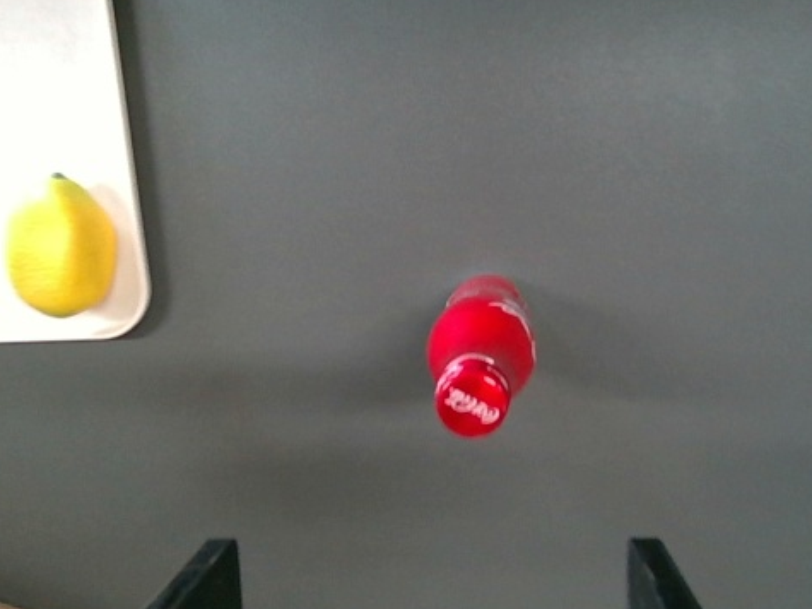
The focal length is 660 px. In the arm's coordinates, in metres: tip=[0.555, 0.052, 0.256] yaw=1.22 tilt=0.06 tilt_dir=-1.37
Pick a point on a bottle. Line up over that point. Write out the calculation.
Bottle: at (477, 370)
Going straight down, the gripper lands at: (476, 342)
Gap right in the image: about 0.010 m
Gap up in the image: about 0.026 m (as if seen from straight overhead; perspective puts the point's pixel below the landing spot)
Image right, in the arm's axes = (cos(yaw), sin(yaw)) = (cos(1.22), sin(1.22)) = (0.344, 0.939)
Image up, in the arm's axes = (-sin(yaw), cos(yaw)) = (-0.939, 0.344)
Move = gap right * image right + gap up * image up = 0.010 * (0.344, 0.939) + 0.026 * (-0.939, 0.344) = (-0.021, 0.018) m
Target = tip + move = (0.555, 0.052) + (-0.021, 0.018) = (0.534, 0.070) m
Distance to move = sqrt((-0.021)^2 + 0.018^2) = 0.028 m
Lined up before the move (within 0.02 m)? 0.028 >= 0.02, so no
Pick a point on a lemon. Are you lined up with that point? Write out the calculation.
Lemon: at (62, 242)
Going straight down, the gripper lands at: (476, 342)
Gap right in the image: about -0.231 m
Gap up in the image: about 0.070 m
Image right, in the arm's axes = (cos(yaw), sin(yaw)) = (cos(1.22), sin(1.22)) = (0.344, 0.939)
Image up, in the arm's axes = (-sin(yaw), cos(yaw)) = (-0.939, 0.344)
Move = gap right * image right + gap up * image up = -0.231 * (0.344, 0.939) + 0.070 * (-0.939, 0.344) = (-0.145, -0.193) m
Target = tip + move = (0.555, 0.052) + (-0.145, -0.193) = (0.410, -0.141) m
Distance to move = sqrt((-0.145)^2 + (-0.193)^2) = 0.241 m
Lined up (within 0.02 m)? 0.241 >= 0.02, so no
